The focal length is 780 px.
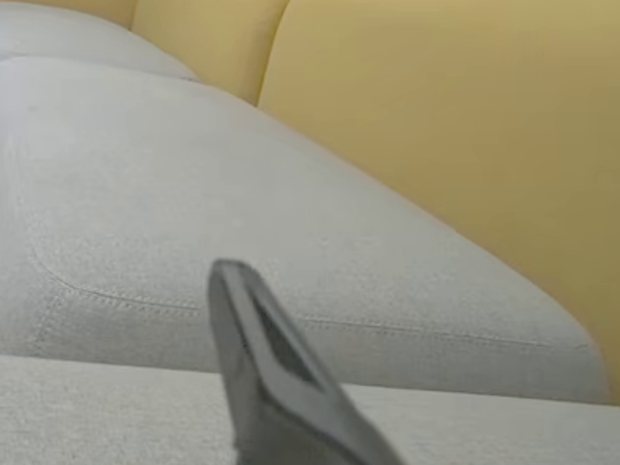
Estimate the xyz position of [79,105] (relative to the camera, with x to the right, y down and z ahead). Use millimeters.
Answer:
(-315, -182, 1064)

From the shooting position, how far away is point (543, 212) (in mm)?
988

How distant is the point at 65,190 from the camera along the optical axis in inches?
29.03

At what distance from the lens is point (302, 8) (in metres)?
1.589

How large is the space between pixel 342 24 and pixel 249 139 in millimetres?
428

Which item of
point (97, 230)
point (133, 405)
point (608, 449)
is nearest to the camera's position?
point (133, 405)

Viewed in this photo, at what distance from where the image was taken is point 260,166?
95.1 cm

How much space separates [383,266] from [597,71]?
1.207 feet

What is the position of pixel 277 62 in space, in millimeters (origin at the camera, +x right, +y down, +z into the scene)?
(-66, -348, 1645)

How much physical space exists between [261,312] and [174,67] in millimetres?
1816

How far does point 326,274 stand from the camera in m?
0.714

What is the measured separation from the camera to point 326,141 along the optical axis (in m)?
1.427

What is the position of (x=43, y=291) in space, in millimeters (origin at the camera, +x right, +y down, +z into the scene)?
(-204, 48, 588)

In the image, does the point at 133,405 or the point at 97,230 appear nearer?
the point at 133,405

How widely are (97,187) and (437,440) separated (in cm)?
43.7

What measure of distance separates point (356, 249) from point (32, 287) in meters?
0.313

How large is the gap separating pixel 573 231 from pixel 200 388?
2.029ft

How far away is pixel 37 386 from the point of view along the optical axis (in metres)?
0.375

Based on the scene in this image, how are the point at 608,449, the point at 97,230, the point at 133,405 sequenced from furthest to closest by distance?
1. the point at 97,230
2. the point at 608,449
3. the point at 133,405

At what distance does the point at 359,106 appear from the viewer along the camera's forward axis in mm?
1356

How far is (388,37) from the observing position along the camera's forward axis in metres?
1.316

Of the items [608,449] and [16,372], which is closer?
[16,372]
